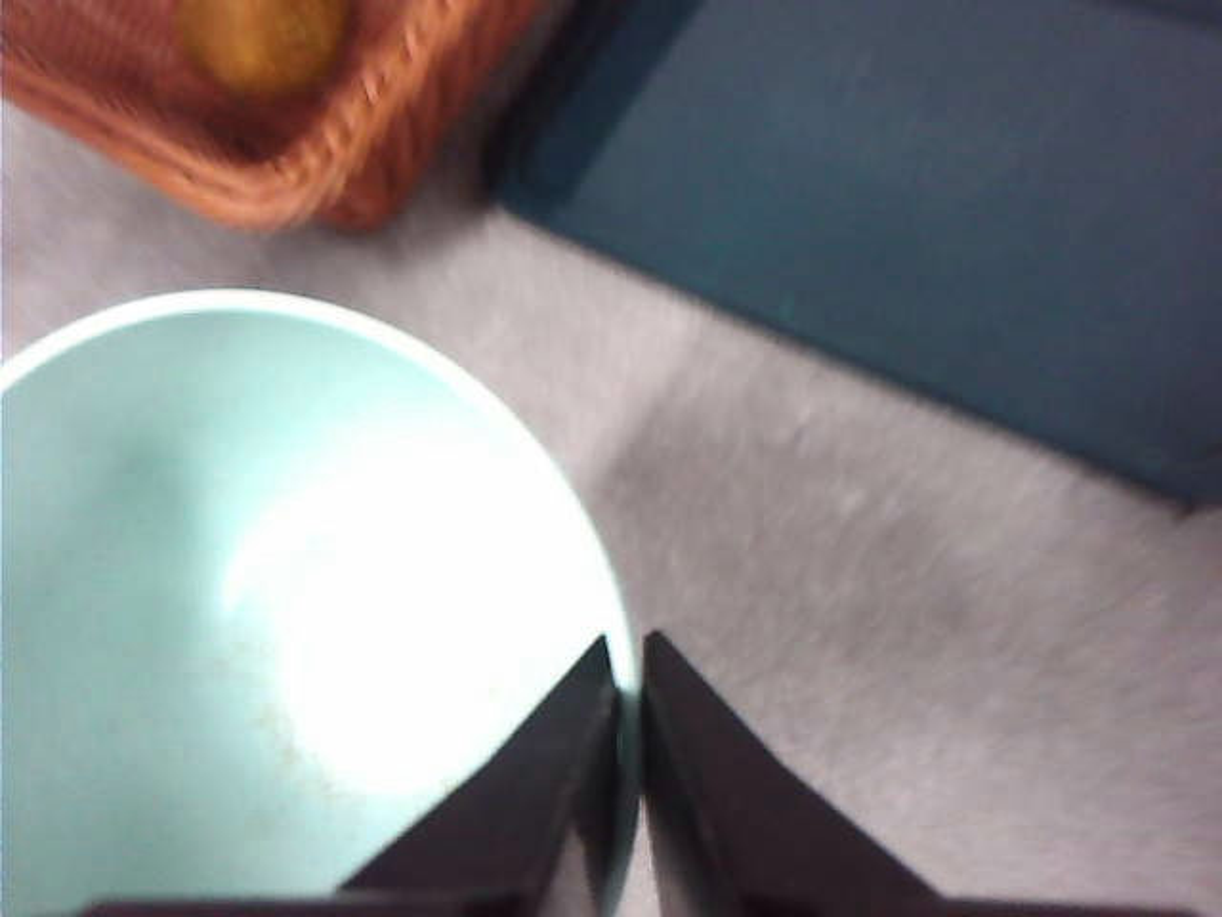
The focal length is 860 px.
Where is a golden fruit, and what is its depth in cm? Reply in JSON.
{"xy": [270, 39], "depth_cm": 31.2}
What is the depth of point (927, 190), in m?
0.271
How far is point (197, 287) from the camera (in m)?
0.330
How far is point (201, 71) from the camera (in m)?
0.330
